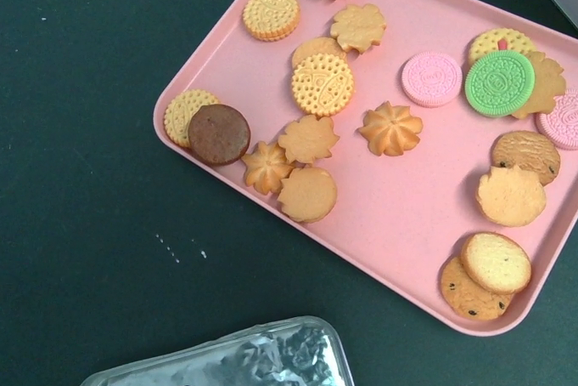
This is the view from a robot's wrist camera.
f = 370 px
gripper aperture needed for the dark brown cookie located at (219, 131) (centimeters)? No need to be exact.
4 centimeters
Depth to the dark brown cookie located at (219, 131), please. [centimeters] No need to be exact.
26 centimeters
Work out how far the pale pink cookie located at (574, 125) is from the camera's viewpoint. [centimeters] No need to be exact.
25 centimeters
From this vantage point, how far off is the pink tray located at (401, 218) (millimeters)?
253 millimeters
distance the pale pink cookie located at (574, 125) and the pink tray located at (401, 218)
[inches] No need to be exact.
5 inches
